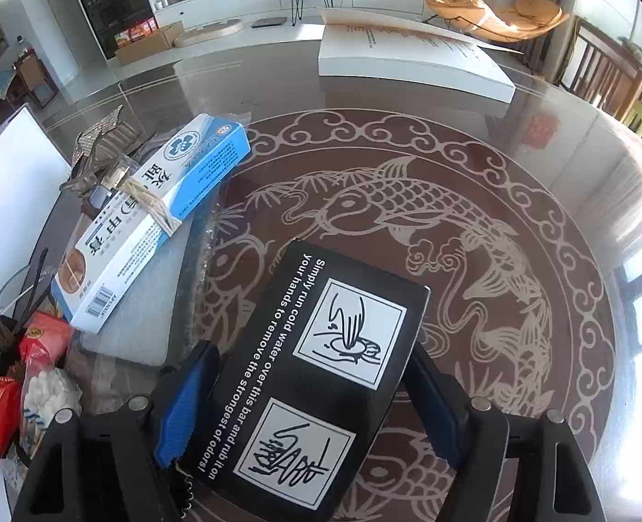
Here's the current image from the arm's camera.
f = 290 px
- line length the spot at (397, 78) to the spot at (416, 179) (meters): 0.140
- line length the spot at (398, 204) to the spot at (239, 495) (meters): 0.163
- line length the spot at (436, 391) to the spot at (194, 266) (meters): 0.134
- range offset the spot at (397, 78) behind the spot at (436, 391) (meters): 0.151
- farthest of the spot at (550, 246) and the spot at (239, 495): spot at (550, 246)
